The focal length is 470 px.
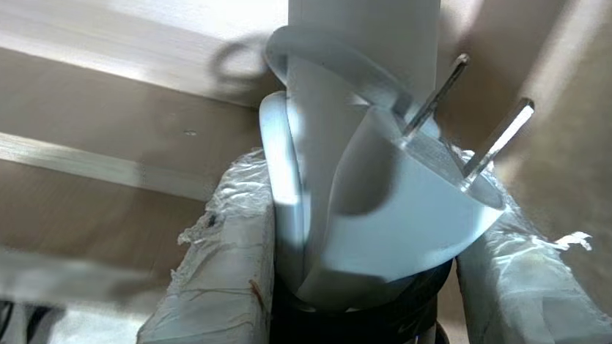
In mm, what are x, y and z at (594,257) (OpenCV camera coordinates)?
(203, 60, 321)

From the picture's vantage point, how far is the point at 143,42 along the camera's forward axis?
382 mm

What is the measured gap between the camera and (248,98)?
41.0 centimetres

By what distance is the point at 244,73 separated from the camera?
0.400 metres

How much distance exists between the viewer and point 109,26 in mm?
375

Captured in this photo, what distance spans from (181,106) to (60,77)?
0.295 ft

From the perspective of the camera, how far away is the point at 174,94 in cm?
39.4

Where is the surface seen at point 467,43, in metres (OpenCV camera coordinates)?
(0.135, -0.107, 0.393)

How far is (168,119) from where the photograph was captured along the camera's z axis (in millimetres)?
354

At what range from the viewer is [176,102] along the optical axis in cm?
38.4

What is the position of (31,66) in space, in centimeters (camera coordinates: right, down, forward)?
(-20.8, -8.0, 36.7)

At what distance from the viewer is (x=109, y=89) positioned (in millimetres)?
368

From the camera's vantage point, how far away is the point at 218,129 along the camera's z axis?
36.4 centimetres
